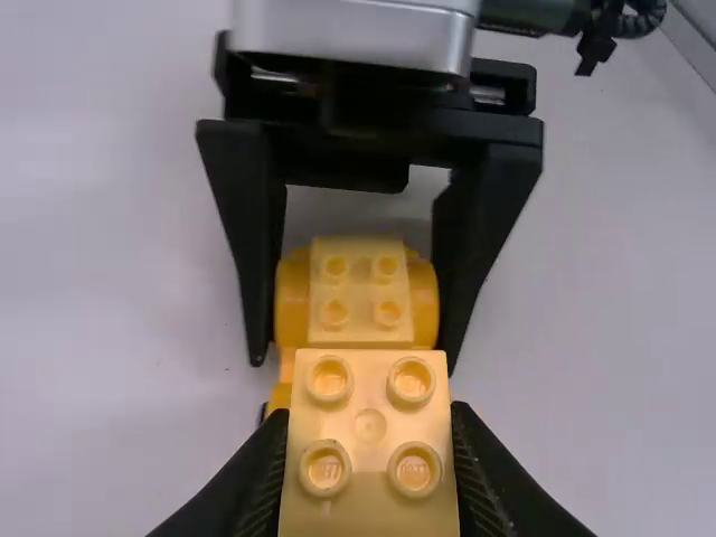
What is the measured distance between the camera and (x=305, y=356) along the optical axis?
0.090m

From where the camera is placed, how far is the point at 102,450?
0.142 meters

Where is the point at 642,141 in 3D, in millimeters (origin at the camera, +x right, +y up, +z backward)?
(162, 77, -255)

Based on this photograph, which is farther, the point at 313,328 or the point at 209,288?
the point at 209,288

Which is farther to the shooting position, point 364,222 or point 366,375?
point 364,222

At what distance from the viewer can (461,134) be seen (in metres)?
0.123

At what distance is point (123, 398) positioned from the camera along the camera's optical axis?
0.151 metres

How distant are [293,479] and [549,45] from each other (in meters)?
0.332

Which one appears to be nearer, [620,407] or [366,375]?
[366,375]

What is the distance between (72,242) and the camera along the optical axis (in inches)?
7.27

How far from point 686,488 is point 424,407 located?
129 mm

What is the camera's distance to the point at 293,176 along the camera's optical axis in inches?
6.24

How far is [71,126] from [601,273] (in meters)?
0.271

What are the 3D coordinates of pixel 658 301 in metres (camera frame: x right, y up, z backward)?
(0.130, -0.013, -0.193)

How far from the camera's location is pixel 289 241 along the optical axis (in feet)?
0.637

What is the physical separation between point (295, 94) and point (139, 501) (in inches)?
5.26

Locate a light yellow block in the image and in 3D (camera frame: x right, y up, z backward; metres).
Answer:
(369,430), at (0.000, -0.029, -0.082)

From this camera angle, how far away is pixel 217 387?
0.513ft
